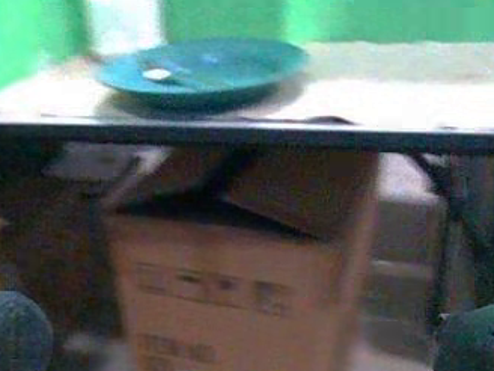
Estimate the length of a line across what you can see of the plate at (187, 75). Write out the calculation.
Physical span ≈ 21.4 cm
Edge pixels: (98, 79), (300, 70)
Apparent span = sqrt((300 - 98)^2 + (79 - 70)^2) = 202 px
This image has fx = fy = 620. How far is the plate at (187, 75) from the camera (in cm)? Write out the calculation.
Depth = focal length * physical span / apparent span = 620 * 21.4 / 202 = 65.7 cm
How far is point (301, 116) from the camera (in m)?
0.597
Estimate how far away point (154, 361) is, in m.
0.950
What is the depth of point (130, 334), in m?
0.941
